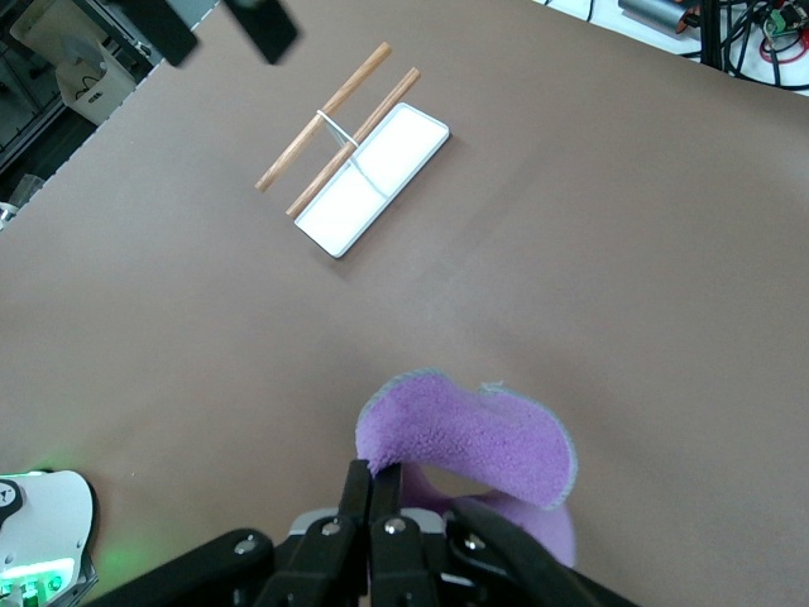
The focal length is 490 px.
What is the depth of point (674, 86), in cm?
59.7
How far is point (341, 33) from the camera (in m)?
0.844
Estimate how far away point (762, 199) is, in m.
0.514
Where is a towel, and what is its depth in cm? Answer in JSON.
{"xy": [480, 443], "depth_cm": 16.0}
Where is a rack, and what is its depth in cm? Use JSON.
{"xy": [379, 170], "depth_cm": 69.6}
